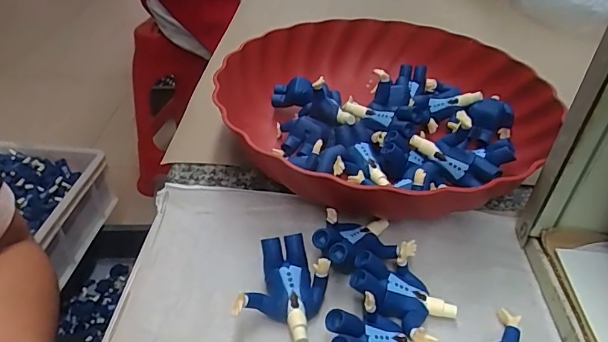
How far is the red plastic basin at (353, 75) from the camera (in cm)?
35.4
